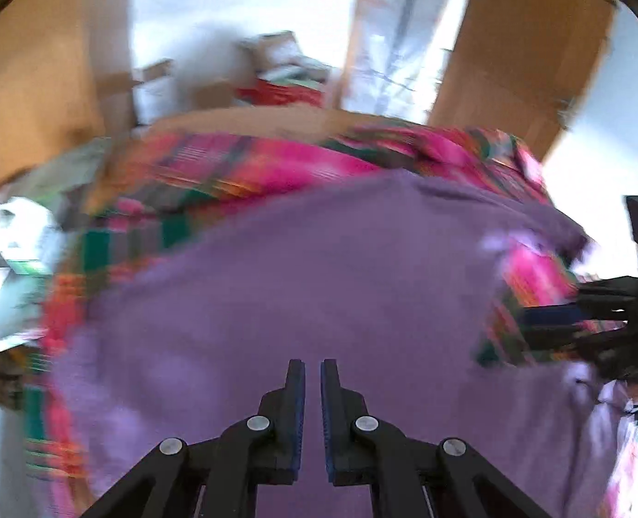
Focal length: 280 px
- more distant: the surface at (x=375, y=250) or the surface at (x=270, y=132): surface at (x=270, y=132)
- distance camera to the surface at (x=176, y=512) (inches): 1.6
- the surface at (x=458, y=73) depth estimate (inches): 54.2
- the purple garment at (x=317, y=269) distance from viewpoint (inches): 8.2
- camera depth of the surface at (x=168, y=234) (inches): 8.6
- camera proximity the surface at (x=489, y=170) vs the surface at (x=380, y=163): surface at (x=380, y=163)
